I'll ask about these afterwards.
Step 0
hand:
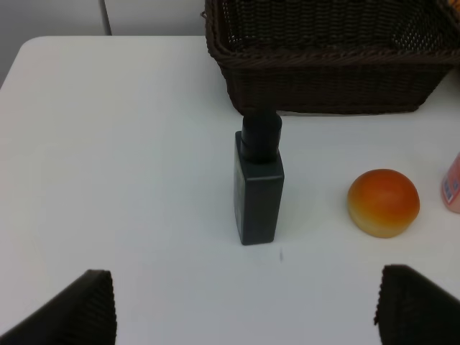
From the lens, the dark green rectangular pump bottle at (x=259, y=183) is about 0.34 m away.
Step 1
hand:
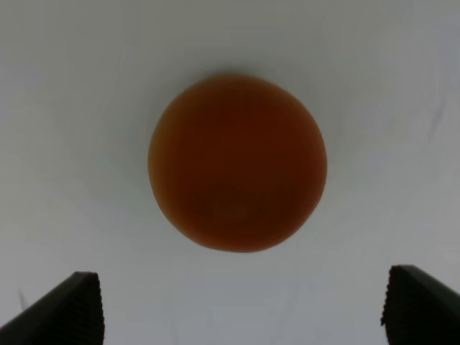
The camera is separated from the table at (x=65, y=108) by 0.17 m.
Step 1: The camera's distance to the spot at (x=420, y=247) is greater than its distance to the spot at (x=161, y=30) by 0.03 m.
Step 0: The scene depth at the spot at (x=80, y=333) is 0.10 m.
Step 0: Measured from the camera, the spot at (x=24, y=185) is 0.48 m away.
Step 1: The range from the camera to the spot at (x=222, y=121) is 0.14 m.
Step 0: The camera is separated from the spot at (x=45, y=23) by 0.73 m.
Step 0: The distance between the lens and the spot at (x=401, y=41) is 0.64 m.
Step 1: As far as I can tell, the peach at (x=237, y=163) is 0.14 m from the camera.
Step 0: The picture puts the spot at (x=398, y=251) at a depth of 0.44 m.
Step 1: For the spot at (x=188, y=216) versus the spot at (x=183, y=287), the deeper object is the spot at (x=183, y=287).
